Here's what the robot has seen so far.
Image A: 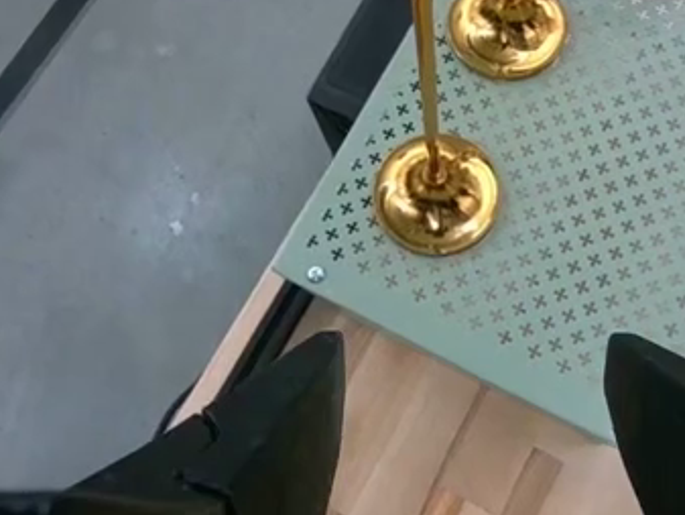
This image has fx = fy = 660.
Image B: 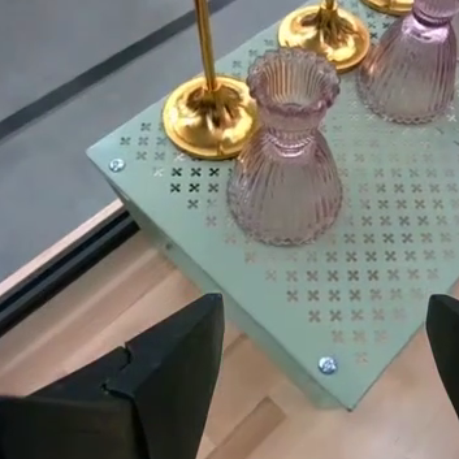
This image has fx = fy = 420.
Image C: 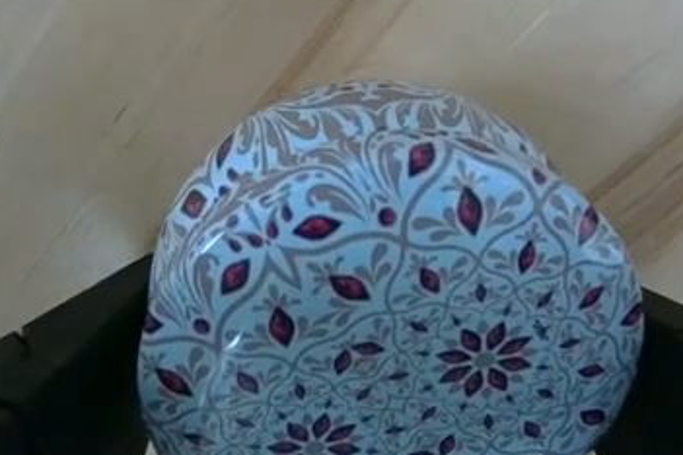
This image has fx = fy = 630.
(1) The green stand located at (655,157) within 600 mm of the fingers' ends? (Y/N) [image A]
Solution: Y
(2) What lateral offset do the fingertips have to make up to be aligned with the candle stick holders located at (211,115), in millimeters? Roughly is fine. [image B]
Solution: 59 mm left
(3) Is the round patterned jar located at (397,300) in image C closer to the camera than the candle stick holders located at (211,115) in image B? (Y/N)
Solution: Y
